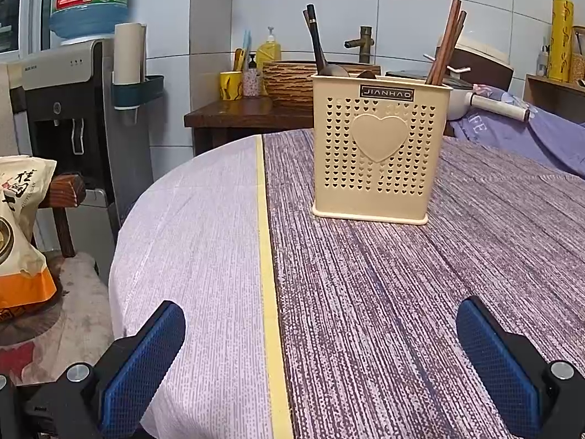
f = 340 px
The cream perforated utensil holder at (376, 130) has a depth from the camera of 33 cm.
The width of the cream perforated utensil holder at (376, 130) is 13 cm.
